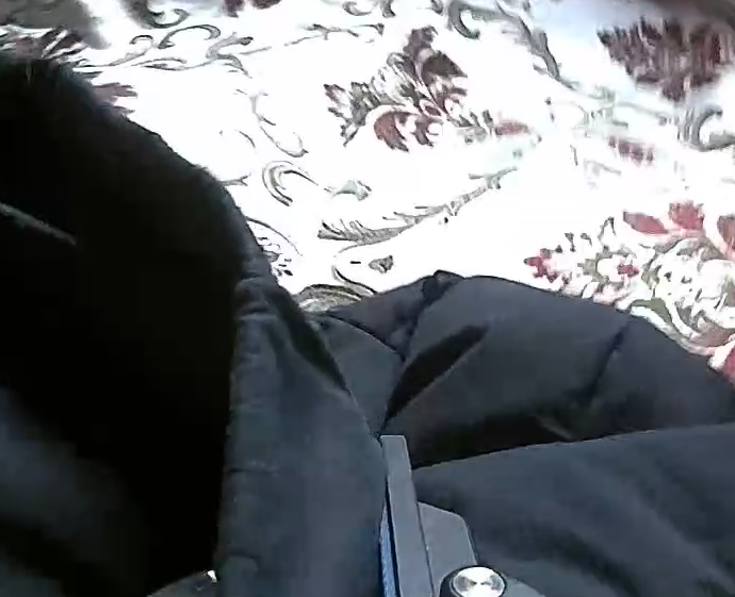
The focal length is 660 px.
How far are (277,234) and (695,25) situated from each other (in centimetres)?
48.9

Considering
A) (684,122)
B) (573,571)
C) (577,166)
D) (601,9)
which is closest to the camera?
(573,571)

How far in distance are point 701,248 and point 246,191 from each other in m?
0.273

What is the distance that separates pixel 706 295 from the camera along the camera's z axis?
27.5 cm

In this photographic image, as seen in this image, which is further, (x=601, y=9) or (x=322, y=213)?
(x=601, y=9)

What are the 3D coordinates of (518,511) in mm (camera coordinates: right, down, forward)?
(37, 52, 152)

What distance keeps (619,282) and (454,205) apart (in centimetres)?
11.1

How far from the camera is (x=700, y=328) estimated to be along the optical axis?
264mm

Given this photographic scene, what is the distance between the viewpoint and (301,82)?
1.660 ft

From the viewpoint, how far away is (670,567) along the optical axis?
13.9cm

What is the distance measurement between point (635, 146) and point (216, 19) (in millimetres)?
420

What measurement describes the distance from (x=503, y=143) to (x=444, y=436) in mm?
281

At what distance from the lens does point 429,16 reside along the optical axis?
52.5cm

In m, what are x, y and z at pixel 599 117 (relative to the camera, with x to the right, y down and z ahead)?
(0.186, -0.143, 0.488)

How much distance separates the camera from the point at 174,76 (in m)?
0.460

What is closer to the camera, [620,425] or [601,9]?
[620,425]

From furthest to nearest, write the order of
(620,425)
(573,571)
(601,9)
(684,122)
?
(601,9) → (684,122) → (620,425) → (573,571)

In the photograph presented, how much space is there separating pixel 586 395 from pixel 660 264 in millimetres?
122

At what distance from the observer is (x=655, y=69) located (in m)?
0.537

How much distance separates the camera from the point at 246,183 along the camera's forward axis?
41.4cm

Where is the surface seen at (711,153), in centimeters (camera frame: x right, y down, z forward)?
(25.0, -10.4, 42.3)

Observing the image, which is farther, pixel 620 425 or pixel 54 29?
pixel 54 29

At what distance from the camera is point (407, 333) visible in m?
0.271
